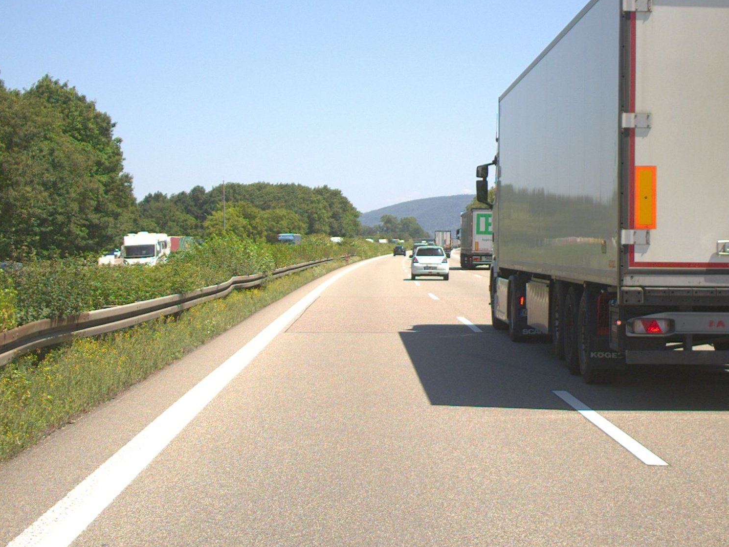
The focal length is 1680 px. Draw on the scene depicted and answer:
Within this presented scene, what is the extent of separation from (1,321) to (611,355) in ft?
21.5

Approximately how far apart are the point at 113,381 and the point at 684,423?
5.84 meters

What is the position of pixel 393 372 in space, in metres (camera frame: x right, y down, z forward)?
(0.35, 1.17, 19.96)

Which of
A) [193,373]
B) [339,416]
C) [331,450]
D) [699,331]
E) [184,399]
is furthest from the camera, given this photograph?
[193,373]

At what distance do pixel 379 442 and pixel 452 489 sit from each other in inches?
96.2

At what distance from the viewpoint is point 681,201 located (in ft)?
46.0

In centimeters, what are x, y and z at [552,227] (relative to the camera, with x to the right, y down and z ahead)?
(252, -61, 2246)

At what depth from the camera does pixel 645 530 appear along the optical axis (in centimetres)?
905

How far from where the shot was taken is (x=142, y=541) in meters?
8.64

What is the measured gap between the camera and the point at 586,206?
18.6 m

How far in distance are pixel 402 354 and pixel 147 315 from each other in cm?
354

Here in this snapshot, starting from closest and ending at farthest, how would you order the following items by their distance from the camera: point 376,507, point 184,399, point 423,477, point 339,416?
point 376,507, point 423,477, point 339,416, point 184,399

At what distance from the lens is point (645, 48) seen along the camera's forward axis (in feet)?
47.8

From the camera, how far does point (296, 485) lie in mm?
10598

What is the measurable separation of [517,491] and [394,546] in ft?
6.94

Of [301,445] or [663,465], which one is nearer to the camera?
[663,465]

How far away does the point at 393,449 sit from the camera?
12.6 meters

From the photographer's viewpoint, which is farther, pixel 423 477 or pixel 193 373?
pixel 193 373

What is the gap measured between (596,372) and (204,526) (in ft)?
32.8

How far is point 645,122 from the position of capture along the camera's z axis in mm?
14504

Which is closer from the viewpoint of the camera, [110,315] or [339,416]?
[339,416]

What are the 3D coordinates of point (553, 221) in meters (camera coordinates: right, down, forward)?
(2.51, -0.68, 22.15)

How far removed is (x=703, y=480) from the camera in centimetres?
1102
